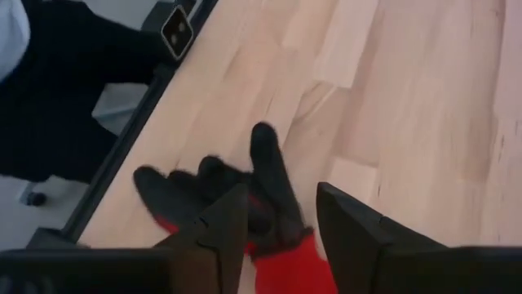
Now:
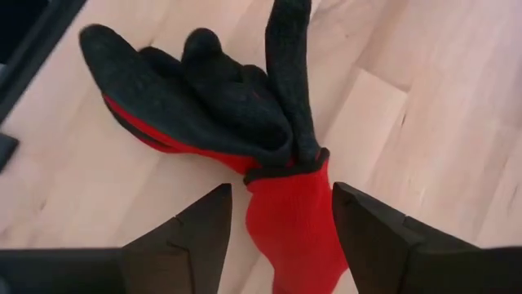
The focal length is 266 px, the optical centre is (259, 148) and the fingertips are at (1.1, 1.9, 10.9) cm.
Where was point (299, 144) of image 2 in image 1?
[281, 230]
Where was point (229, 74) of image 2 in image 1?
[231, 183]
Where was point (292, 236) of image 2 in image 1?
out of view
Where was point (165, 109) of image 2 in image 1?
[188, 213]
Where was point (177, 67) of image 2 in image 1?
[194, 181]
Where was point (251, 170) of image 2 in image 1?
[253, 251]
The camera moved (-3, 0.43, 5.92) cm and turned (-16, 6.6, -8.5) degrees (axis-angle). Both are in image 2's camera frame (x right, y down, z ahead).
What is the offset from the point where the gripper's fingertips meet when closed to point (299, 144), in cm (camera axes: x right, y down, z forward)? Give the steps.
Same point in image 1: (281, 230)
Lens distortion: small
With the camera's turn undone = (281, 230) rotated by (16, -6.6, 8.5) degrees = (244, 153)
Disparity in x = 244 - 299 = -55 px
Pixels from centre = 244 - 259 = -15 px
Depth = (focal length * move right - pixels from centre * move ahead) / disparity = (266 * (-3) - (-15) * 5.92) / (-55) = (-798 - (-88.8)) / (-55) = -709.2 / (-55) = 12.9 cm
Right of the camera = (x - centre x) * depth / focal length = (299 - 259) * 12.9 / 266 = 1.9 cm
Down from the camera = (y - centre y) * depth / focal length = (144 - 148) * 12.9 / 266 = -0.2 cm
Offset = (right, down, depth) - fingertips = (1.9, -0.2, 12.9) - (1.1, 1.9, 10.9) = (0.8, -2.1, 2.0) cm
Between the fingers? no
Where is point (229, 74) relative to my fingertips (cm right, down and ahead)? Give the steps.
Same point in image 1: (231, 183)
Lens distortion: small
With the camera's turn undone = (231, 183) rotated by (16, -6.6, 8.5) degrees = (200, 101)
Disparity in x = 200 - 229 = -29 px
Pixels from centre = 200 - 259 = -59 px
Depth = (focal length * move right - pixels from centre * move ahead) / disparity = (266 * (-3) - (-59) * 5.92) / (-29) = (-798 - (-349.28)) / (-29) = -448.72 / (-29) = 15.5 cm
Right of the camera = (x - centre x) * depth / focal length = (229 - 259) * 15.5 / 266 = -1.7 cm
Down from the camera = (y - centre y) * depth / focal length = (74 - 148) * 15.5 / 266 = -4.3 cm
Offset = (right, down, depth) - fingertips = (-1.7, -4.3, 15.5) - (1.1, 1.9, 10.9) = (-2.8, -6.2, 4.6) cm
Between the fingers? no
